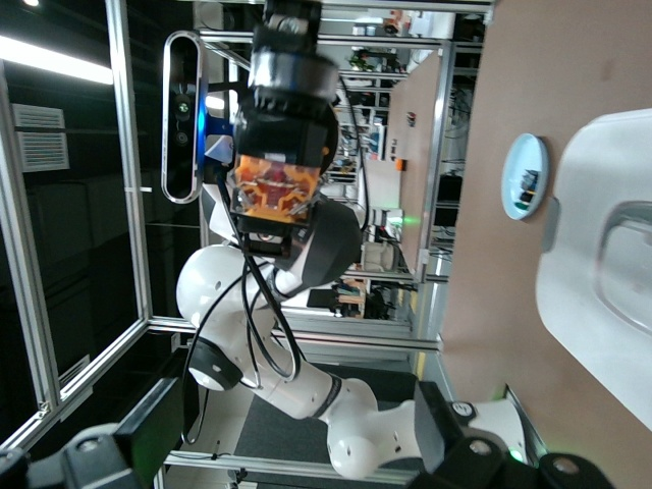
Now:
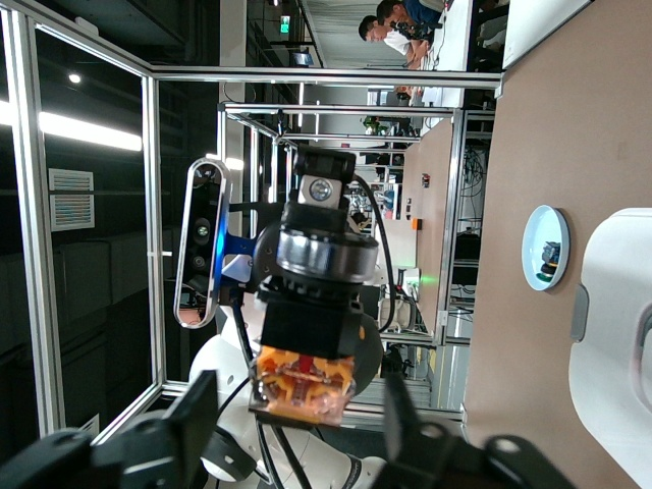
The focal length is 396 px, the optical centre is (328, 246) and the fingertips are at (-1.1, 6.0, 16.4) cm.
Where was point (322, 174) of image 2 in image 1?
[290, 15]
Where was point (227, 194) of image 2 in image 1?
[205, 74]
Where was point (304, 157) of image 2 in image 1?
[273, 4]
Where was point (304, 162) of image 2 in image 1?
[273, 8]
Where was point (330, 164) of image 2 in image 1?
[298, 9]
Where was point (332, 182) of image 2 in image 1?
[300, 20]
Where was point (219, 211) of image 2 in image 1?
[198, 85]
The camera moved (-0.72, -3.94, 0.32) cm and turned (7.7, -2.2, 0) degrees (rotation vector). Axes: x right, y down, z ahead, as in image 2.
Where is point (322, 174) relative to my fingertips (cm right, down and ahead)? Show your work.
In image 1: (290, 15)
Lens distortion: small
With the camera's turn undone = (290, 15) rotated by (-7.7, 2.2, 0) degrees = (307, 82)
Disparity in y = 82 − 174 = -92 px
Pixels from centre = 82 − 246 = -164 px
Depth = (focal length × move down − pixels from centre × move ahead) ÷ disparity = (396 × (-3.94) − (-164) × 0.32) ÷ (-92) = (-1560.24 − (-52.48)) ÷ (-92) = -1507.76 ÷ (-92) = 16.4 cm
Right of the camera = (x − centre x) × depth ÷ focal length = (322 − 328) × 16.4 ÷ 396 = -0.2 cm
Down from the camera = (y − centre y) × depth ÷ focal length = (174 − 246) × 16.4 ÷ 396 = -3.0 cm
Offset = (right, down, depth) − fingertips = (-0.2, -3.0, 16.4) − (-1.1, 6.0, 16.4) = (0.9, -9.0, 0.0) cm
Between the fingers? no
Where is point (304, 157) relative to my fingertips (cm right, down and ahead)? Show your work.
In image 1: (273, 4)
Lens distortion: small
With the camera's turn undone = (273, 4) rotated by (-7.7, 2.2, 0) degrees = (292, 73)
Disparity in y = 73 − 157 = -84 px
Pixels from centre = 73 − 246 = -173 px
Depth = (focal length × move down − pixels from centre × move ahead) ÷ disparity = (396 × (-3.94) − (-173) × 0.32) ÷ (-84) = (-1560.24 − (-55.36)) ÷ (-84) = -1504.88 ÷ (-84) = 17.9 cm
Right of the camera = (x − centre x) × depth ÷ focal length = (304 − 328) × 17.9 ÷ 396 = -1.1 cm
Down from the camera = (y − centre y) × depth ÷ focal length = (157 − 246) × 17.9 ÷ 396 = -4.0 cm
Offset = (right, down, depth) − fingertips = (-1.1, -4.0, 17.9) − (-1.1, 6.0, 16.4) = (0.0, -10.0, 1.5) cm
Between the fingers? no
